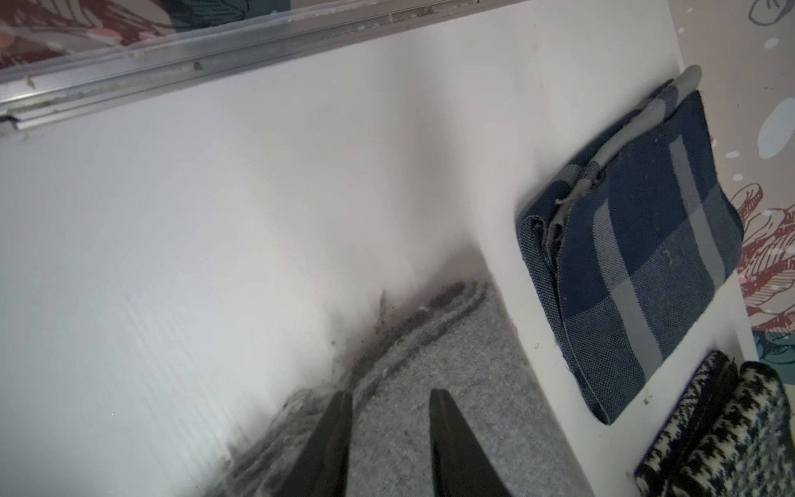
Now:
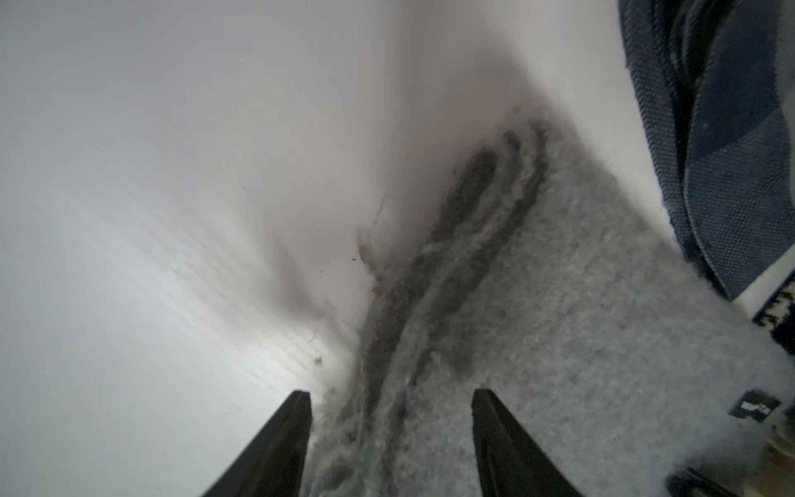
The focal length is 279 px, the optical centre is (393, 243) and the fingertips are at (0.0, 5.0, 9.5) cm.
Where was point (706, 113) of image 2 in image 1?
[565, 291]
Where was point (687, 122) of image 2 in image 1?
[557, 295]
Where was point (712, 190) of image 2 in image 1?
[583, 338]
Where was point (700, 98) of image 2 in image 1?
[558, 283]
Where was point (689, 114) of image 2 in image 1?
[557, 290]
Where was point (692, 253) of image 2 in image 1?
[580, 381]
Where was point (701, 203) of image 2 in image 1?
[578, 346]
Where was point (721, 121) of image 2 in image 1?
[575, 297]
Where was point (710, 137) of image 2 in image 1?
[571, 305]
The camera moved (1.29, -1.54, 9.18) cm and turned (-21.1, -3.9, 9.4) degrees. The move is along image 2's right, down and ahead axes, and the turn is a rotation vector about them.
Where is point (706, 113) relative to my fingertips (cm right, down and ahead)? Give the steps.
Match in image 1: (565, 291)
Lens distortion: small
Without the rotation = (565, 291) rotated by (21.1, 3.9, -9.4) degrees = (594, 154)
Shift in x = 594 − 706 = -112 px
Pixels from centre = 594 − 393 = 201 px
Depth = (focal length × move right − pixels from centre × move ahead) ÷ shift = (279 × 1.29 − 201 × 9.18) ÷ (-112) = (359.91 − 1845.18) ÷ (-112) = -1485.27 ÷ (-112) = 13.3 cm
Right of the camera ≈ 15.0 cm
Down from the camera ≈ -5.8 cm
Offset = (right, down, depth) − fingertips = (15.0, -5.8, 13.3) − (0.0, 5.0, 9.5) = (15.0, -10.8, 3.8) cm
Between the fingers? no
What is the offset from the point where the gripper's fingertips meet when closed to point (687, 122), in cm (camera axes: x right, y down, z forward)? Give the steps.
Match in image 1: (557, 295)
Lens distortion: small
Without the rotation = (557, 295) rotated by (21.1, 3.9, -9.4) degrees = (585, 160)
Shift in x = 585 − 687 = -102 px
Pixels from centre = 585 − 393 = 192 px
Depth = (focal length × move right − pixels from centre × move ahead) ÷ shift = (279 × 1.29 − 192 × 9.18) ÷ (-102) = (359.91 − 1762.56) ÷ (-102) = -1402.65 ÷ (-102) = 13.8 cm
Right of the camera ≈ 14.6 cm
Down from the camera ≈ -5.5 cm
Offset = (right, down, depth) − fingertips = (14.6, -5.5, 13.8) − (0.0, 5.0, 9.5) = (14.6, -10.5, 4.3) cm
Between the fingers? no
